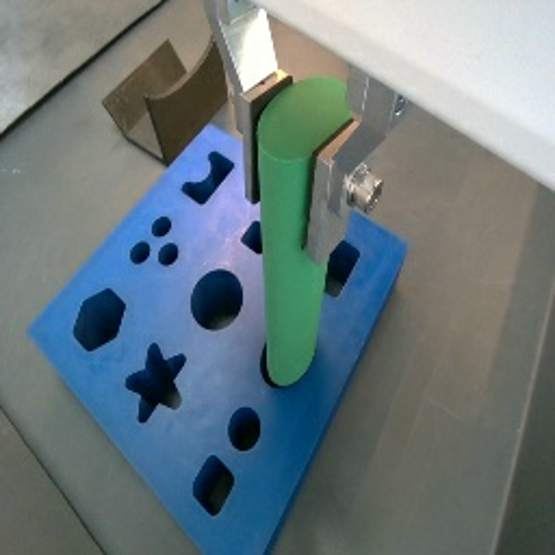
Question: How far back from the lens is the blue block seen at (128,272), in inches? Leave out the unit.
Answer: 11.5

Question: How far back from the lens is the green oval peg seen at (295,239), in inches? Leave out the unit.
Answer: 5.7

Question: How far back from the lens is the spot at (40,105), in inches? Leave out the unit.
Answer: 19.1

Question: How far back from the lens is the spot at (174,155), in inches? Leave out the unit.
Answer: 16.3

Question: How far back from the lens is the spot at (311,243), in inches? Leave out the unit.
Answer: 5.4

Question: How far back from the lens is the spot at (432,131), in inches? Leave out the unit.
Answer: 16.2

